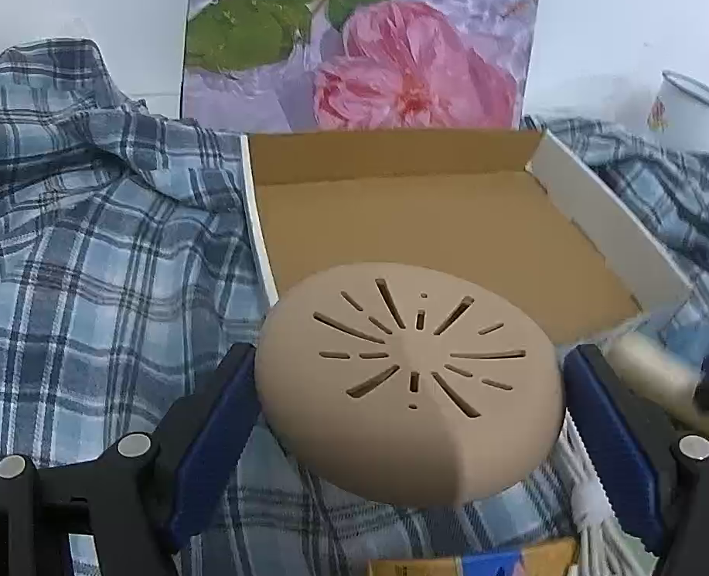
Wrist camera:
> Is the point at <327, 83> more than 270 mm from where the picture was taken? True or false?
True.
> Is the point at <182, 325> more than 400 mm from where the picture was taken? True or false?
False.
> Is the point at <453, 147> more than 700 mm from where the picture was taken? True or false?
False.
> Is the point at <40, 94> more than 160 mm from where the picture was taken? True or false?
True.
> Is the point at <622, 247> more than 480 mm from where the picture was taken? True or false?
False.
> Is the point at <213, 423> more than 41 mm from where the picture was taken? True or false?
True.
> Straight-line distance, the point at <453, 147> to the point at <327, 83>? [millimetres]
About 116 mm.
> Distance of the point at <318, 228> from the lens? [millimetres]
About 291 mm.
